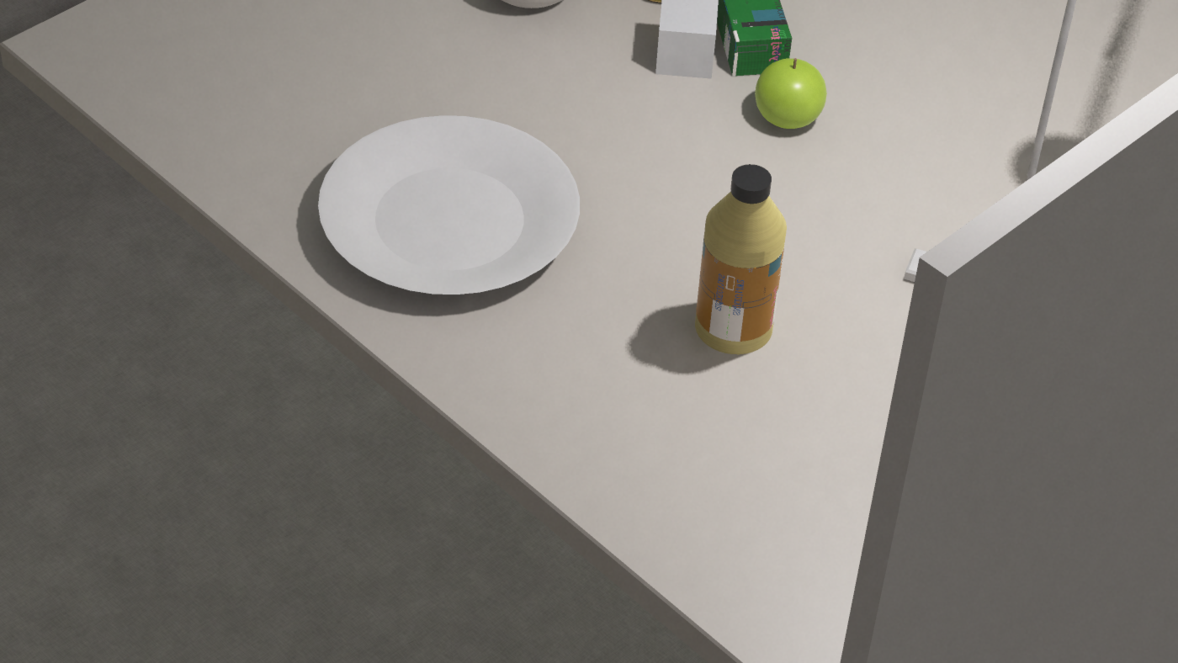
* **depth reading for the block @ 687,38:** 6.9 feet.
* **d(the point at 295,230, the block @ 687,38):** 1.3 feet.
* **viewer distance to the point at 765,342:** 6.3 feet.
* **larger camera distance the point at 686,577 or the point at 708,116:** The point at 708,116.
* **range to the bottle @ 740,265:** 6.0 feet.
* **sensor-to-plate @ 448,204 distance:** 6.6 feet.
